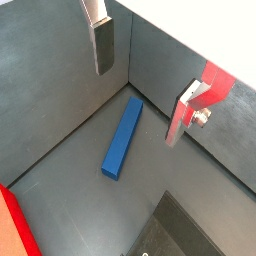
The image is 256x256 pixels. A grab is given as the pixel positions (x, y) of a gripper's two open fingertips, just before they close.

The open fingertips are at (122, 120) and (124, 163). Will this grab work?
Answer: No

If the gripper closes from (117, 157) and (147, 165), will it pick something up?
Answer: No

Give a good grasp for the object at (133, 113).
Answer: [[113, 131], [136, 141]]

